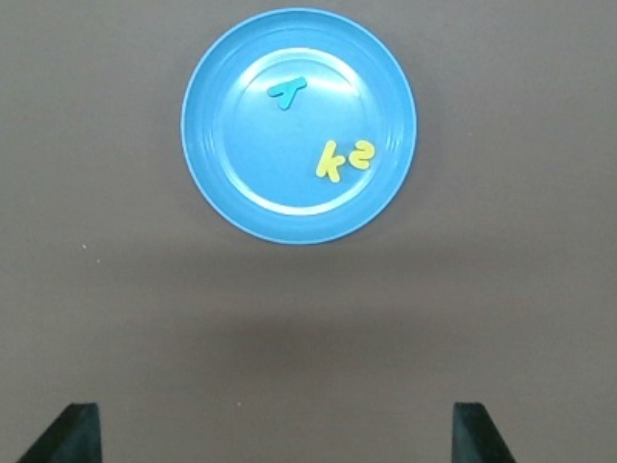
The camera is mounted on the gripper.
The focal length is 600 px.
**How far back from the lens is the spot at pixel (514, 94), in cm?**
That's 51.4 centimetres.

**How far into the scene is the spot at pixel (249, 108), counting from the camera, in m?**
Depth: 0.513 metres.

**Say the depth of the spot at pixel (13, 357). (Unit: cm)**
It's about 56.4 centimetres away.

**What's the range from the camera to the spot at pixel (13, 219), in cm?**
It's roughly 54.1 centimetres from the lens.

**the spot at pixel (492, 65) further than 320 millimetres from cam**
yep

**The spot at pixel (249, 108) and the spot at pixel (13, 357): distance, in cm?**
Roughly 31.9 centimetres.

